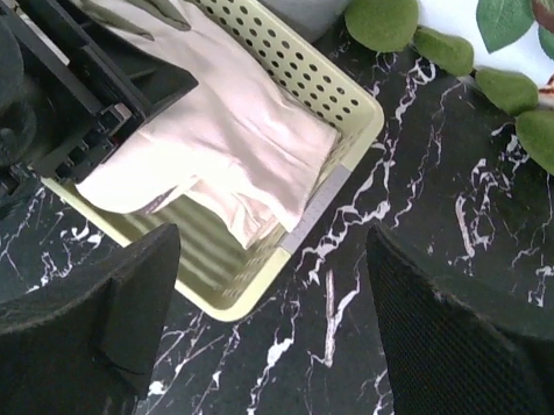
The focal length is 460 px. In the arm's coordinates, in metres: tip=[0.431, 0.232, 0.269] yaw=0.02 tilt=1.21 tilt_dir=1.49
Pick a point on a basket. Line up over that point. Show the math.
Basket: at (225, 278)
Where the gripper would land: (207, 286)
Offset right in the image: about 0.017 m
Offset up in the image: about 0.010 m
Image right, in the arm's axes = (cos(yaw), sin(yaw)) = (cos(0.02), sin(0.02)) = (1.000, 0.020)
Image up, in the arm's axes = (-sin(yaw), cos(yaw)) = (-0.020, 1.000)
Move = offset right * image right + offset up * image up = 0.017 * (1.000, 0.020) + 0.010 * (-0.020, 1.000) = (0.017, 0.010) m
New position = tip + move = (0.431, 0.232) + (0.017, 0.010) = (0.448, 0.242) m
Length of the move = sqrt(0.017^2 + 0.010^2) = 0.01972 m
Lined up to begin with (within 0.02 m)? 0.01972 < 0.02, so yes
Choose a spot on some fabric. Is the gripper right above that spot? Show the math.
Fabric: at (238, 148)
Where the gripper would land: (207, 286)
Offset right in the image: about 0.013 m
Offset up in the image: about 0.097 m
Image right, in the arm's axes = (cos(yaw), sin(yaw)) = (cos(0.02), sin(0.02)) = (1.000, 0.020)
Image up, in the arm's axes = (-sin(yaw), cos(yaw)) = (-0.020, 1.000)
Move = offset right * image right + offset up * image up = 0.013 * (1.000, 0.020) + 0.097 * (-0.020, 1.000) = (0.011, 0.097) m
New position = tip + move = (0.431, 0.232) + (0.011, 0.097) = (0.442, 0.329) m
Length of the move = sqrt(0.011^2 + 0.097^2) = 0.098 m
Lined up (within 0.02 m)? 0.098 >= 0.02, so no
